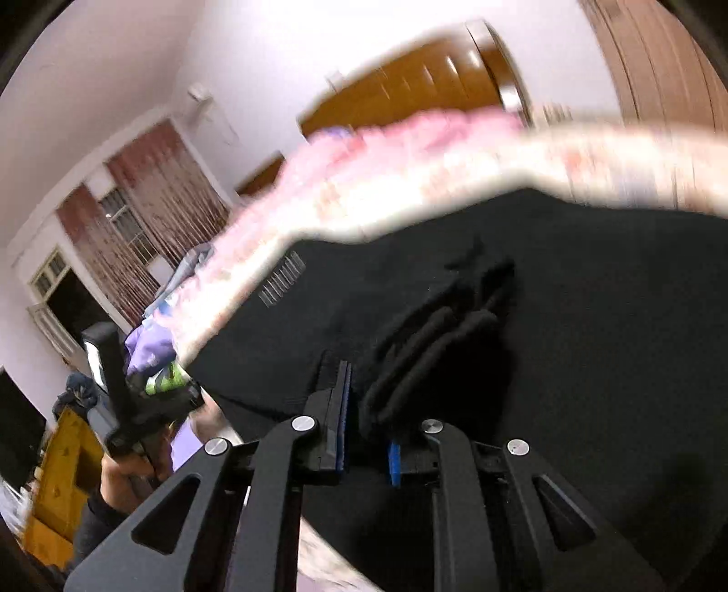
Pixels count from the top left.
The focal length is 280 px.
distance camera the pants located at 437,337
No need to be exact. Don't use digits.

Ten centimetres

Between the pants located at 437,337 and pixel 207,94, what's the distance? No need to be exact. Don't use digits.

Three hundred ninety-five centimetres

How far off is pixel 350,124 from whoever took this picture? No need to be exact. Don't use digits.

One hundred seventy-seven centimetres

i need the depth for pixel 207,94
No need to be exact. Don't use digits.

Two hundred thirty-three centimetres

